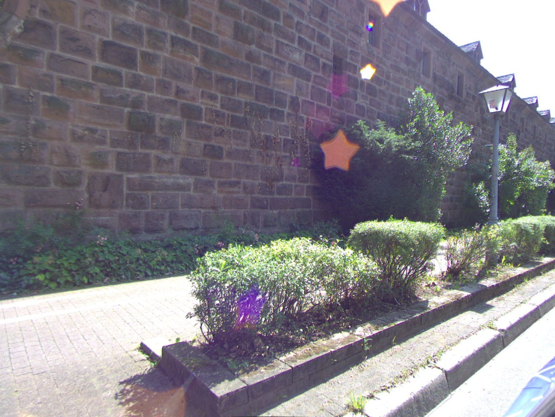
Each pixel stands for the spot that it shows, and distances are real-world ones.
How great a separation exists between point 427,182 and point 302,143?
478 cm

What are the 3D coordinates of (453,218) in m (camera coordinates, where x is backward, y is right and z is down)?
(-18.01, 9.11, 0.47)

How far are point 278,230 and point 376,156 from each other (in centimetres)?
375

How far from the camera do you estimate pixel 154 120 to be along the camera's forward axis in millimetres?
7074

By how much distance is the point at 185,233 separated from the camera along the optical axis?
7.72 m

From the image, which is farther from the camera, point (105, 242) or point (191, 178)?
point (191, 178)

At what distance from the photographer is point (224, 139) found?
8.35 metres

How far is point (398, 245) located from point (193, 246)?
3799 millimetres

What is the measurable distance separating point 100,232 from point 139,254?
29.1 inches

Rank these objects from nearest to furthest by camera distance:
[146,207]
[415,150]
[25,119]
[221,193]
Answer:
[25,119], [146,207], [221,193], [415,150]

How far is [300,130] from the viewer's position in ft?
33.1

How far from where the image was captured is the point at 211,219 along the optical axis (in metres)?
8.10

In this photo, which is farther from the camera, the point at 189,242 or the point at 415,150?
the point at 415,150

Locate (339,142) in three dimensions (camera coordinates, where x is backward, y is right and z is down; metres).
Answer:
(-10.07, 1.81, -1.84)

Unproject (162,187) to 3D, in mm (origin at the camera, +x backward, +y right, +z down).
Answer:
(-7322, -2475, -435)

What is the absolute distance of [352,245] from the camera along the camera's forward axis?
4.27 m

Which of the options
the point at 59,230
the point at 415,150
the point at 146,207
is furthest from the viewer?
the point at 415,150

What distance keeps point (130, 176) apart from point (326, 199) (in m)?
6.04

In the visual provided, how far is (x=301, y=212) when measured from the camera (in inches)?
404

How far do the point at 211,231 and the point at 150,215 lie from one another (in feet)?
5.09

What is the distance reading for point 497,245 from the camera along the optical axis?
6665 mm

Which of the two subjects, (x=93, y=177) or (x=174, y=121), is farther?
(x=174, y=121)

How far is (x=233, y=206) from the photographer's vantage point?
8632 millimetres
